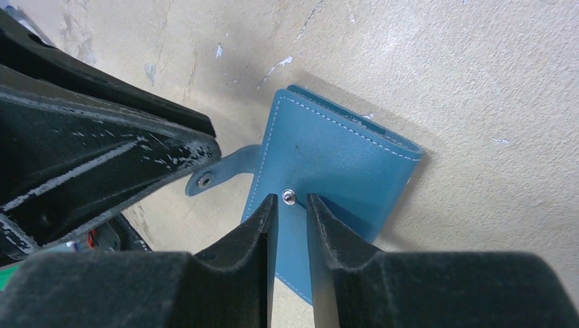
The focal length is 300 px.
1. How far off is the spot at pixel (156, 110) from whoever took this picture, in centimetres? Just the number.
13.8
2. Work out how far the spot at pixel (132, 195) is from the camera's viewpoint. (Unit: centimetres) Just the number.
12.8
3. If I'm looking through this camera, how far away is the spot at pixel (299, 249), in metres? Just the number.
0.163
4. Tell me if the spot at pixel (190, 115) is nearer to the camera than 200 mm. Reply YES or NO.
YES
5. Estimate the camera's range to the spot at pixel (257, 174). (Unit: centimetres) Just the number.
16.6
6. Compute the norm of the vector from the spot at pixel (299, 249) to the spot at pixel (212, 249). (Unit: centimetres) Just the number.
9.0
